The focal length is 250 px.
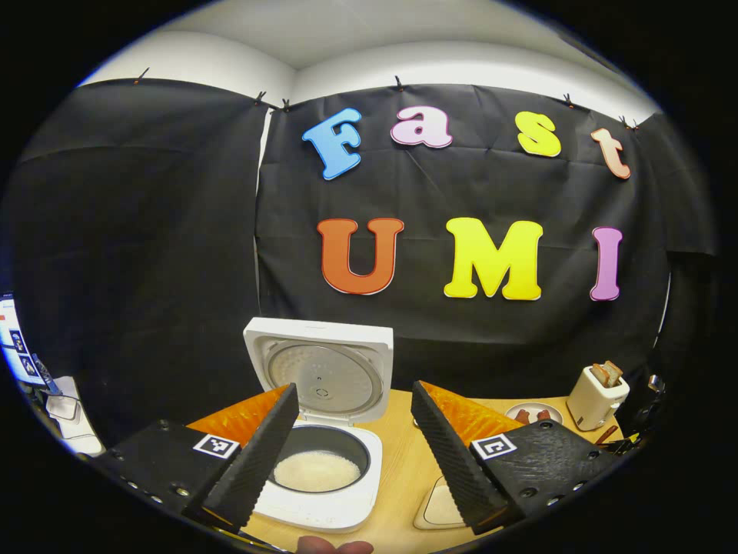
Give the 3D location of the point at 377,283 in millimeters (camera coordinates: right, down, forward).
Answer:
(30, 25, 826)

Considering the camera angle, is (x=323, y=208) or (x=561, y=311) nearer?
(x=561, y=311)

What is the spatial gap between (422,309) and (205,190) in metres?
0.892

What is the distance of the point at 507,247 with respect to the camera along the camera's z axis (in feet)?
2.299

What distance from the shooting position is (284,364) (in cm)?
34.4

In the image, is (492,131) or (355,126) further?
(355,126)

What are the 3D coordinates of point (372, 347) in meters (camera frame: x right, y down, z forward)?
(0.005, 0.101, 0.298)

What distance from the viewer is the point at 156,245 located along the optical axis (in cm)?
54.4

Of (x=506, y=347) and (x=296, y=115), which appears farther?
(x=296, y=115)

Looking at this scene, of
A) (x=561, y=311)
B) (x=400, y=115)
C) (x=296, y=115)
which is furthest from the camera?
(x=296, y=115)

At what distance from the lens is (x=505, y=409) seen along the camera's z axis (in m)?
0.523

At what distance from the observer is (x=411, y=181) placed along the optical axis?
770mm

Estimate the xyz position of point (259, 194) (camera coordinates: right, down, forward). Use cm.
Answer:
(-45.4, -39.2, 89.6)

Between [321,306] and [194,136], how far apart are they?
88.9 cm

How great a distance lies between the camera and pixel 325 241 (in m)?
0.867

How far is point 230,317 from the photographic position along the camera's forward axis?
0.805 m

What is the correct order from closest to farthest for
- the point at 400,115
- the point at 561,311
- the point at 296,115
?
the point at 561,311 → the point at 400,115 → the point at 296,115

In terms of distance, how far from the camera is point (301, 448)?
34.9cm

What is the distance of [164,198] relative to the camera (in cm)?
53.9

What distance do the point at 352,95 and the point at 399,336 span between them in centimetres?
111.4

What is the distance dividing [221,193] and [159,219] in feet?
0.878

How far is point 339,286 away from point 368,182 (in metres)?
0.432

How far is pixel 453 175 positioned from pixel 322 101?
691 mm
